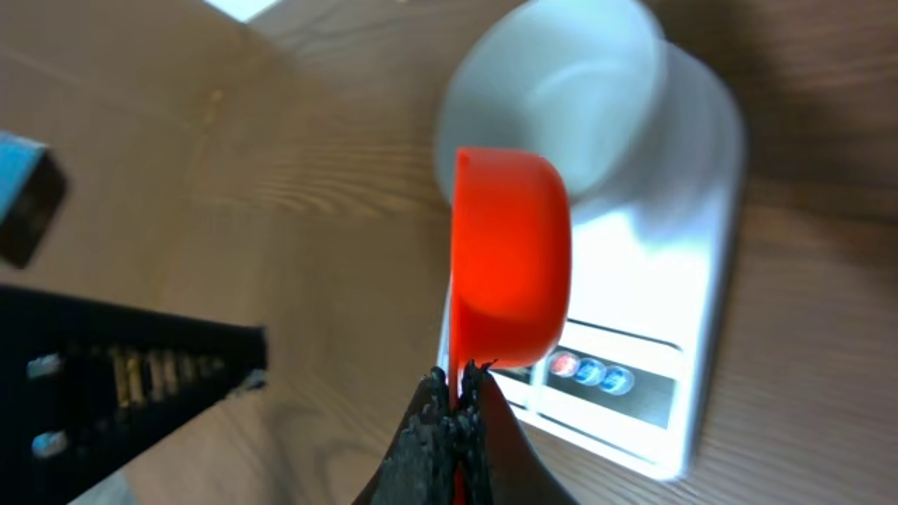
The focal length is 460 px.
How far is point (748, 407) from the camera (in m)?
0.199
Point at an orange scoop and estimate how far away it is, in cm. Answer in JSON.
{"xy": [512, 212], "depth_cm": 10.3}
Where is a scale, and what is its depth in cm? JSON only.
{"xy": [609, 393], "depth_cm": 22.2}
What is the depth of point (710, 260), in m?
0.202
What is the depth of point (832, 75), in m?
0.206
